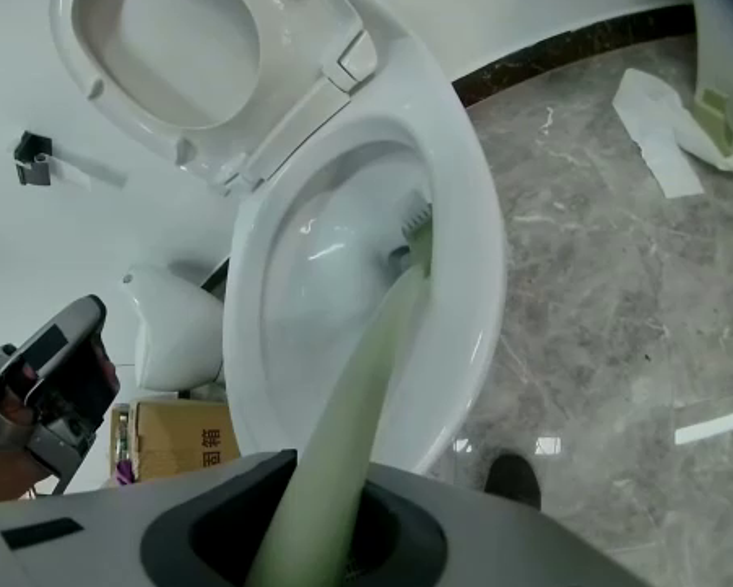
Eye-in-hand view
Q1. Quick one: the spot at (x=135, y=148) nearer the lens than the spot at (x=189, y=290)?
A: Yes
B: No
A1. A

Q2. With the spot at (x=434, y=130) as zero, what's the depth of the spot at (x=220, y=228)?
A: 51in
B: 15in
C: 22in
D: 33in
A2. D

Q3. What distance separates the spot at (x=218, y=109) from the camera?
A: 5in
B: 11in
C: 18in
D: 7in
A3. B

